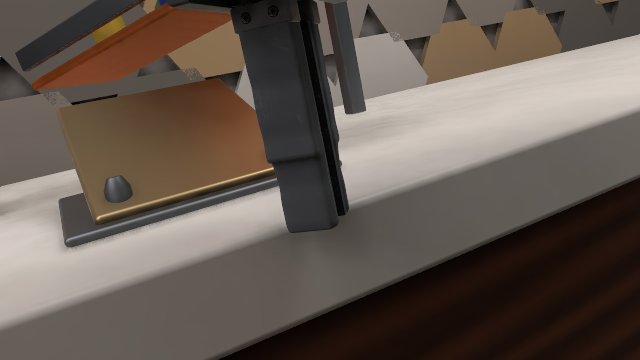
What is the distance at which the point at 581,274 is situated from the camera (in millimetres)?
443

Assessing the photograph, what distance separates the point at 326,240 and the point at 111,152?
0.691ft

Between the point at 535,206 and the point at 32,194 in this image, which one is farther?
the point at 32,194

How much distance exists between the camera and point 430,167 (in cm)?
34.0

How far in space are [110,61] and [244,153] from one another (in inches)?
10.30

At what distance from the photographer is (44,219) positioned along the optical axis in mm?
442

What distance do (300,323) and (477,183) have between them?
0.478 ft

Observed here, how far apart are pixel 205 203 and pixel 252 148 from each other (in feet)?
0.250

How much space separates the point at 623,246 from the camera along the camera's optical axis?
0.467m

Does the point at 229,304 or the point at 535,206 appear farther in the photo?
the point at 535,206

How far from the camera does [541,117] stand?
1.463 ft

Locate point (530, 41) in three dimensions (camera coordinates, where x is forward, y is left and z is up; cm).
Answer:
(170.7, -68.9, 45.3)

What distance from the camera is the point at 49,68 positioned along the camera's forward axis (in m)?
1.078

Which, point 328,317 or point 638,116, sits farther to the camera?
point 638,116

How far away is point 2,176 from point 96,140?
2.566ft

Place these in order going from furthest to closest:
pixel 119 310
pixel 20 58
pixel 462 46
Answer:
pixel 462 46 → pixel 20 58 → pixel 119 310

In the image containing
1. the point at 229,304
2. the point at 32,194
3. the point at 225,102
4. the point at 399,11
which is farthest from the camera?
the point at 399,11

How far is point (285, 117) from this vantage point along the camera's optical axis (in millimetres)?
234

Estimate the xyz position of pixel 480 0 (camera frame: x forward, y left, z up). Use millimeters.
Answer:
(1595, -491, 549)

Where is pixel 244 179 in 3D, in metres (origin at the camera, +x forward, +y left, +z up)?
(0.378, 0.055, 0.000)

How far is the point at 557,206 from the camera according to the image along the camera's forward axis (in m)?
0.377

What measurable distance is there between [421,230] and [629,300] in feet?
0.927

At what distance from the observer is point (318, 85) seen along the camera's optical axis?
254 mm
